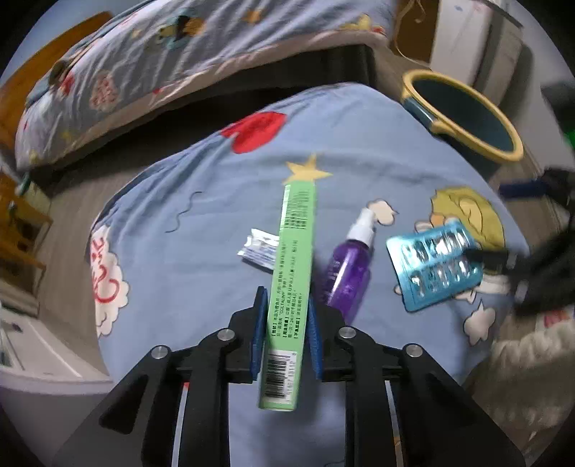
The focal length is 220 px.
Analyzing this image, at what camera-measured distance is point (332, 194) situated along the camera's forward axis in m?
0.223

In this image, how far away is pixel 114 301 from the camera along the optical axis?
18.9 cm

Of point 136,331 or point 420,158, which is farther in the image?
point 420,158

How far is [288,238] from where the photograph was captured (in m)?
0.117

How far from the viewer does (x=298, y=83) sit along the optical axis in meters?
0.454

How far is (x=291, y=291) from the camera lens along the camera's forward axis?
0.348 ft

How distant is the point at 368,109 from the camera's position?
27.2 centimetres

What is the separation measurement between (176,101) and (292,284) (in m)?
0.640

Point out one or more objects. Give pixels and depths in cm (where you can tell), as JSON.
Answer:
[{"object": "matching cover", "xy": [180, 54]}, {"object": "white nozzle", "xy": [361, 230], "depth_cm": 17.9}, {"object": "small crumpled white wrapper", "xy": [261, 248], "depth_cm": 20.0}, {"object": "blue cartoon-print cushion", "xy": [216, 187], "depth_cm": 24.0}, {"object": "long green cardboard medicine box", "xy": [292, 287], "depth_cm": 10.7}]

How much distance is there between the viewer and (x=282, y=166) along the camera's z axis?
0.796 feet

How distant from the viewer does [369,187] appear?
0.221 metres

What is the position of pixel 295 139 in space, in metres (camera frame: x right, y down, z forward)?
(0.010, -0.122, 0.258)

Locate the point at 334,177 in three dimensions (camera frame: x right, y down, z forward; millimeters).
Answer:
(50, -65, 230)

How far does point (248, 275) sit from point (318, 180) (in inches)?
4.82

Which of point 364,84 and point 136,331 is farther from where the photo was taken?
point 364,84

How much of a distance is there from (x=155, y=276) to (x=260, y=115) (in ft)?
0.810

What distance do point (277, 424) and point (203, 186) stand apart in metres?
0.254

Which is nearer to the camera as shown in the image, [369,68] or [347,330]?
[347,330]
